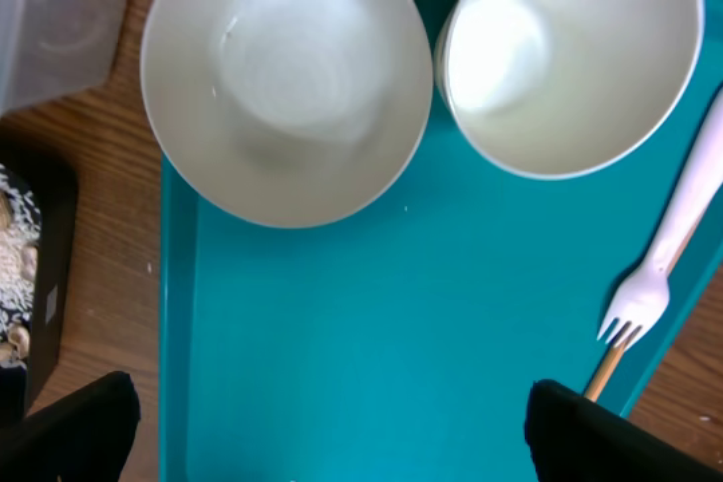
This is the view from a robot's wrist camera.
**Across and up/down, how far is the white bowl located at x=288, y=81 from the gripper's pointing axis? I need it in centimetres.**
left: 2.2 cm and up: 4.9 cm

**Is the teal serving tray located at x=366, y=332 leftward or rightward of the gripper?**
right

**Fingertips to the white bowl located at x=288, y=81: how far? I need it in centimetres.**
roughly 16.8 cm

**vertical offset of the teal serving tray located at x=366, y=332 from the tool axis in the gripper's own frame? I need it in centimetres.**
down: 10.1 cm

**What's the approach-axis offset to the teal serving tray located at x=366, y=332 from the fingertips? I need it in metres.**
roughly 0.153 m

